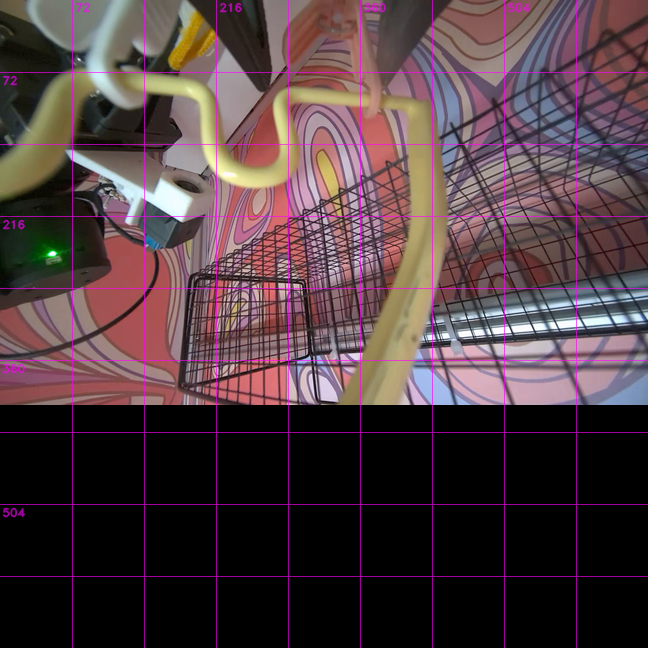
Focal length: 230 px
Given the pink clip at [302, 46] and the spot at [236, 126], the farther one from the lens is the spot at [236, 126].
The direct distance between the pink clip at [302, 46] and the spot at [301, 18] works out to 0.01 m.
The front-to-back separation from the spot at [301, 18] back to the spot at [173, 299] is 0.46 m.
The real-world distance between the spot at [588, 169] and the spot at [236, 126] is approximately 0.57 m.
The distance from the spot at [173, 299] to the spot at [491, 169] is 0.67 m.
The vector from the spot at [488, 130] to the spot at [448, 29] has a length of 0.14 m.
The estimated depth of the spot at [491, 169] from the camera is 0.23 m.
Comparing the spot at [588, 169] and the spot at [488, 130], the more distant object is the spot at [488, 130].
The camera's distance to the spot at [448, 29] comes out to 0.28 m.
